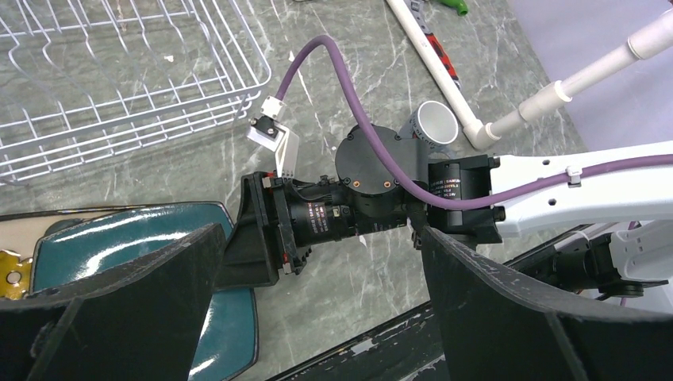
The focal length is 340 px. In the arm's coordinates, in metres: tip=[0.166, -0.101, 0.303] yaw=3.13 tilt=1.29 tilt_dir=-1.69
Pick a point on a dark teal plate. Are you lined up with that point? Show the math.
Dark teal plate: at (92, 246)
Going straight down, the gripper lands at: (240, 293)
Gap right in the picture: about -0.147 m
Gap up in the picture: about 0.030 m
Picture right, in the arm's axes = (cos(yaw), sin(yaw)) = (cos(3.13), sin(3.13)) = (-1.000, 0.012)
Picture up, in the arm's axes = (-sin(yaw), cos(yaw)) = (-0.012, -1.000)
Move = gap right * picture right + gap up * picture up = -0.147 * (-1.000, 0.012) + 0.030 * (-0.012, -1.000) = (0.147, -0.032) m
Target = tip + move = (0.166, -0.101) + (0.147, -0.032) = (0.313, -0.133) m
Distance to move = sqrt(0.147^2 + (-0.032)^2) = 0.150 m
Lined up (within 0.02 m)? 0.150 >= 0.02, so no
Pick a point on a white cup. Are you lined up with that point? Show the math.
White cup: at (431, 126)
Going straight down, the gripper lands at: (240, 293)
Gap right in the picture: about 0.237 m
Gap up in the picture: about 0.242 m
Picture right, in the arm's axes = (cos(yaw), sin(yaw)) = (cos(3.13), sin(3.13)) = (-1.000, 0.012)
Picture up, in the arm's axes = (-sin(yaw), cos(yaw)) = (-0.012, -1.000)
Move = gap right * picture right + gap up * picture up = 0.237 * (-1.000, 0.012) + 0.242 * (-0.012, -1.000) = (-0.240, -0.239) m
Target = tip + move = (0.166, -0.101) + (-0.240, -0.239) = (-0.074, -0.340) m
Distance to move = sqrt((-0.240)^2 + (-0.239)^2) = 0.339 m
Lined up (within 0.02 m)? 0.339 >= 0.02, so no
